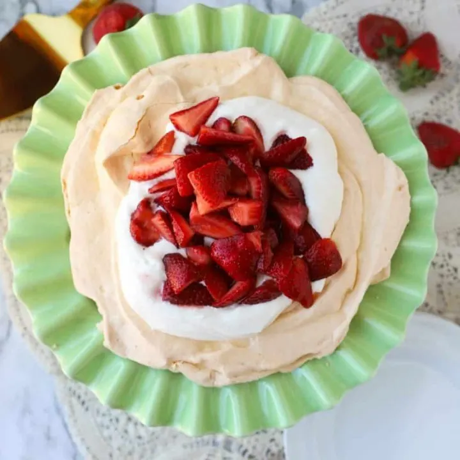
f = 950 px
Between the whipped cream topping and the whole strawberry seen at (419, 62), the more distant from the lens is the whole strawberry.
In the real world, the longest dimension of the whole strawberry seen at (419, 62) is about 1.9 inches.
Along the camera's viewing axis, the green scalloped plate seen at (81, 312) is 25.3 inches out.
Side to side, the width of the whole strawberry seen at (419, 62) is about 1.2 inches.
